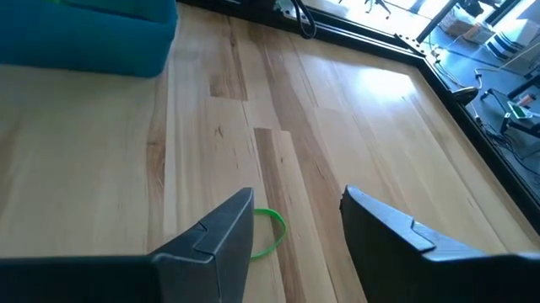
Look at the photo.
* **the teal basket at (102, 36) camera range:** 229 millimeters.
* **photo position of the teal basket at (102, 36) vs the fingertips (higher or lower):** Higher.
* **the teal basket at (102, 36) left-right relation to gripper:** Left.
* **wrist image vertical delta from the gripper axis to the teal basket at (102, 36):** Up by 67 millimeters.
